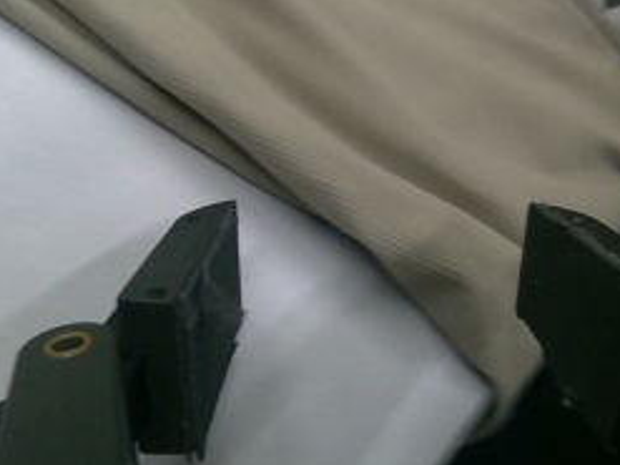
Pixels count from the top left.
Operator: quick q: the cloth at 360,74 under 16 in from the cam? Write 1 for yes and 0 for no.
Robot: 1
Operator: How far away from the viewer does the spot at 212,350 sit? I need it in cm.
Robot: 8.4 cm.
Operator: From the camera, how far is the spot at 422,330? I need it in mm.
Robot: 156 mm.
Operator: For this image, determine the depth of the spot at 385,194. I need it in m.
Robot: 0.146 m.
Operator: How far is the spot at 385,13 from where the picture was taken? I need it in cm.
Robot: 18.6 cm.
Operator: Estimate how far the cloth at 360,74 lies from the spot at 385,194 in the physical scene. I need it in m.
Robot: 0.042 m.
